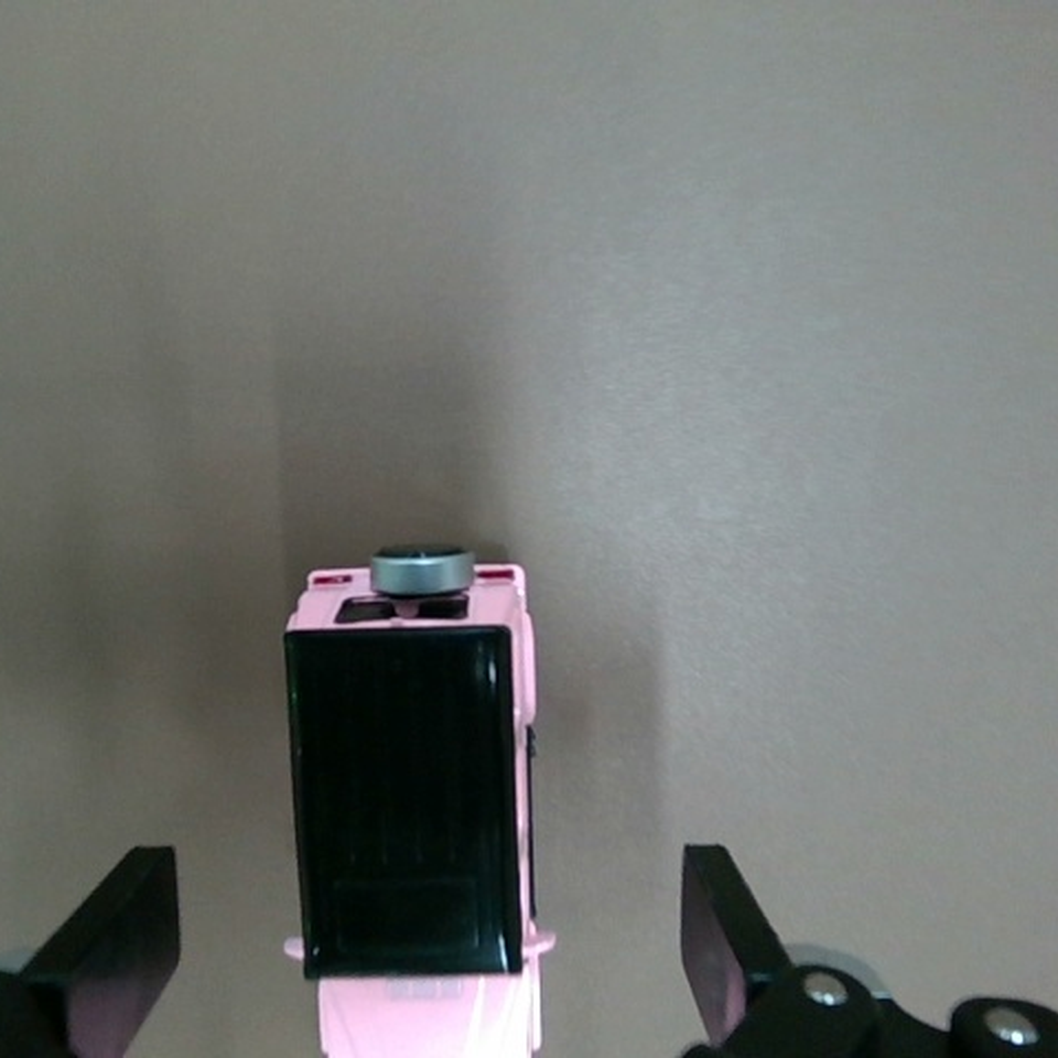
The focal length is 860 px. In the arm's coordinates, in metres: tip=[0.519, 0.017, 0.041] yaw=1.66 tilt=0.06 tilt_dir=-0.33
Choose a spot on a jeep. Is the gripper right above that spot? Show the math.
Jeep: at (413, 814)
Spot straight below the gripper: (431, 861)
Offset right in the image ≈ -0.003 m
Offset up in the image ≈ 0.011 m
Image right, in the arm's axes = (cos(yaw), sin(yaw)) = (cos(1.66), sin(1.66)) = (-0.089, 0.996)
Image up, in the arm's axes = (-sin(yaw), cos(yaw)) = (-0.996, -0.089)
Move = offset right · image right + offset up · image up = -0.003 · (-0.089, 0.996) + 0.011 · (-0.996, -0.089) = (-0.011, -0.004) m
Target = tip + move = (0.519, 0.017) + (-0.011, -0.004) = (0.508, 0.013) m
Distance to move = √((-0.011)² + (-0.004)²) = 0.012 m
Lined up (within 0.02 m)? 0.012 < 0.02, so yes
